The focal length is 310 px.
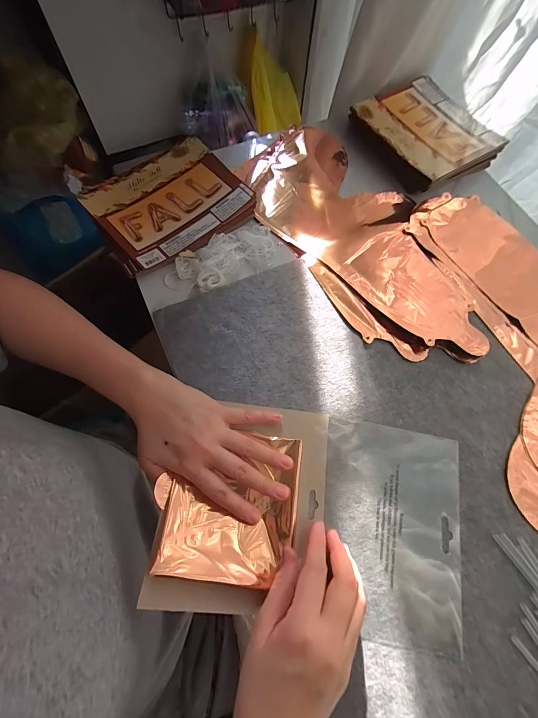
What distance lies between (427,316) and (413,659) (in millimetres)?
359

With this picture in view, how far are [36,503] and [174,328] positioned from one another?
220mm

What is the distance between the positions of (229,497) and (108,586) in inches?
4.66

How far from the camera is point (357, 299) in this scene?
0.411 m

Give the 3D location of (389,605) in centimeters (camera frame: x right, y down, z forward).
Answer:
(11.6, 23.8, 29.6)

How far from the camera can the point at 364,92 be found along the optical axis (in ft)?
1.750

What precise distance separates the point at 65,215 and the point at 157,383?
0.765 meters

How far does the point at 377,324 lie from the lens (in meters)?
0.400

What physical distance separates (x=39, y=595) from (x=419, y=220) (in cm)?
59.4

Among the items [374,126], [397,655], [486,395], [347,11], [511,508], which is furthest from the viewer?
[347,11]

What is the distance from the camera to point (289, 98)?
0.899 metres

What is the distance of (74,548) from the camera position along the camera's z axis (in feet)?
0.819

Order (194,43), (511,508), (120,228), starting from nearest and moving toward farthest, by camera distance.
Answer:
(511,508)
(120,228)
(194,43)

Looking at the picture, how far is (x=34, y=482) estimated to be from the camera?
0.809 feet

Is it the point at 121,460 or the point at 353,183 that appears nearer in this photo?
the point at 121,460

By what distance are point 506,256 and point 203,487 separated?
0.607m

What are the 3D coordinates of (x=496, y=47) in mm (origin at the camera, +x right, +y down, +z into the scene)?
(343, -468, 462)

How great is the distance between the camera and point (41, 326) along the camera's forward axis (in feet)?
1.070

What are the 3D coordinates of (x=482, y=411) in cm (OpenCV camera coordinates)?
(25.6, 6.3, 36.9)

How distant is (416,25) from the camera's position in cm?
43.8

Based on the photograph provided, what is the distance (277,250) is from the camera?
1.443 feet

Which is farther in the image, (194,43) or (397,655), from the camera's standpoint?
(194,43)

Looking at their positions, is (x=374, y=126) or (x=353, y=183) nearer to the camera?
(x=374, y=126)
